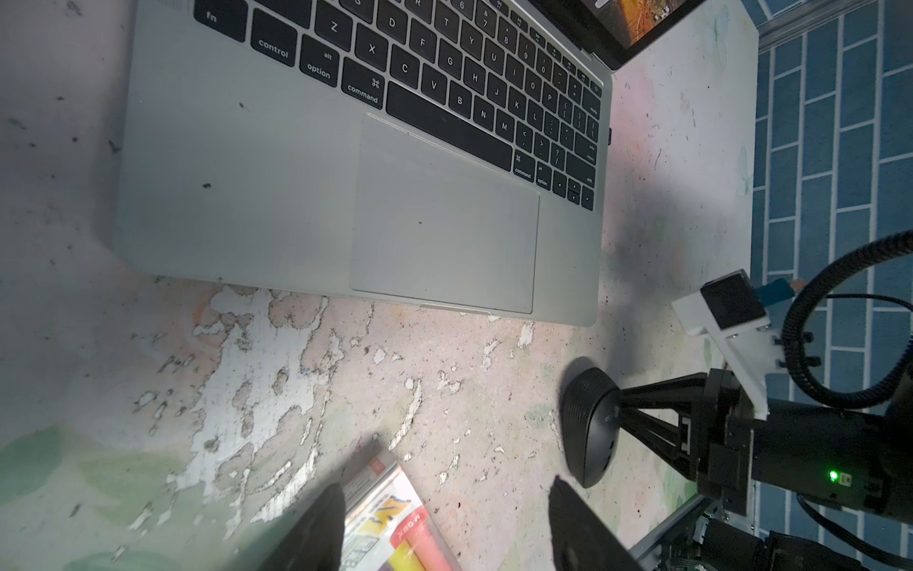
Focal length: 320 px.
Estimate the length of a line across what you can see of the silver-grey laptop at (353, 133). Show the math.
True span ≈ 31.1 cm
Edges: (127, 110), (605, 159)
Span in pixels = √((605 − 127)² + (159 − 110)²) = 481 px
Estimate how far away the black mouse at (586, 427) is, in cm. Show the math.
True span ≈ 4.9 cm
Edges: (561, 427), (619, 427)
Span in pixels = 619 − 561 = 58 px
Distance = focal length × true span ÷ span in pixels = 320 × 4.9 ÷ 58 = 27.0 cm
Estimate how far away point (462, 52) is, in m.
0.191
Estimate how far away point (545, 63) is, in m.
0.235
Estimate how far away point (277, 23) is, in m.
0.136
